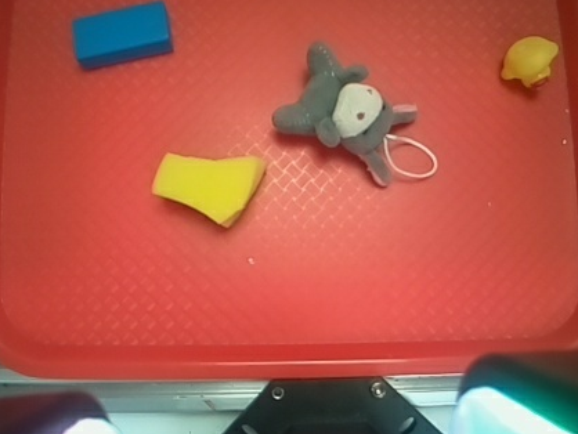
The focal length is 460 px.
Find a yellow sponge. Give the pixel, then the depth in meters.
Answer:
[208, 185], 0.284 meters

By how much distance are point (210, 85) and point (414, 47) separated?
136 millimetres

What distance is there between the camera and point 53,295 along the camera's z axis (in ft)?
0.941

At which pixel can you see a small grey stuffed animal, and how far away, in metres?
(342,109), 0.283 metres

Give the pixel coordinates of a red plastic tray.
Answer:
(288,322)

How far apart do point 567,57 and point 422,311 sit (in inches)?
7.84

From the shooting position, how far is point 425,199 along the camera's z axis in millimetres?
294

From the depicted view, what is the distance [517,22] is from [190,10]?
0.222m

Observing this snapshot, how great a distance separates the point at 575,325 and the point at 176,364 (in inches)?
10.00

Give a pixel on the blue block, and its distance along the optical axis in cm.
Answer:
(120, 32), 30.2 cm

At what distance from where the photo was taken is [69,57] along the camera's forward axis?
31.0 centimetres

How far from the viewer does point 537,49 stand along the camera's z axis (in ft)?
0.946

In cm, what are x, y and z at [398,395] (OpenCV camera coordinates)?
(6.7, 10.8, 26.8)

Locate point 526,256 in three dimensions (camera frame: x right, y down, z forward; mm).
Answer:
(154, 25, 290)

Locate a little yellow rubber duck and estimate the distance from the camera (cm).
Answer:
(531,58), 28.8 cm

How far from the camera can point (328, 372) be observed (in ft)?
0.885

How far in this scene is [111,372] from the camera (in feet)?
0.886

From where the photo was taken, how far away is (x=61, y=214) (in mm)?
294

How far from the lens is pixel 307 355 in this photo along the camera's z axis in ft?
0.895
